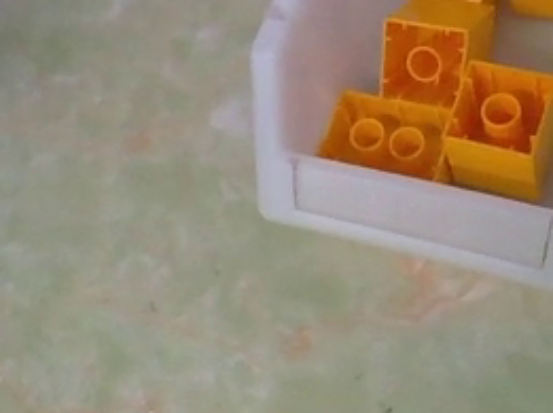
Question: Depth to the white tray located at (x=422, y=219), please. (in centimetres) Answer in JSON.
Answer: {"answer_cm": 27.7}

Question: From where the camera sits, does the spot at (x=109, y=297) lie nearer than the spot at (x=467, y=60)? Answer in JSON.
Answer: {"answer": false}

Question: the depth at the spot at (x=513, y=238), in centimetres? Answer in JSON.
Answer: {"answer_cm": 26.4}

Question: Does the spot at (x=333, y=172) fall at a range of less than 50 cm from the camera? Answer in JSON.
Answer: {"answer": true}

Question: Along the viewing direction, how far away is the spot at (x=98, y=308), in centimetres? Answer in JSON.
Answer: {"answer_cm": 35.0}

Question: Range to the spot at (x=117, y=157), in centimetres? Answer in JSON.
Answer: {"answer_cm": 37.6}

